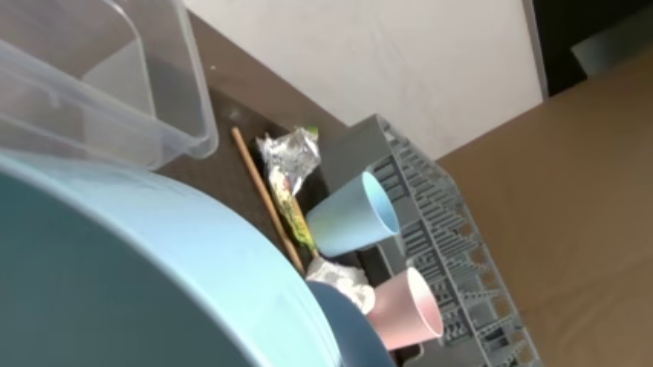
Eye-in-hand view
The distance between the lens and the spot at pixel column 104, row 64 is 324 millimetres.
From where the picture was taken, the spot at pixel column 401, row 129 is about 1020 millimetres away.
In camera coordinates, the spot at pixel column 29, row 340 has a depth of 118 millimetres.
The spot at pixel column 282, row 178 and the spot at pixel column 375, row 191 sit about 116 millimetres from each other.
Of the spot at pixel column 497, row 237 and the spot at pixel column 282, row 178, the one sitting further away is the spot at pixel column 497, row 237.
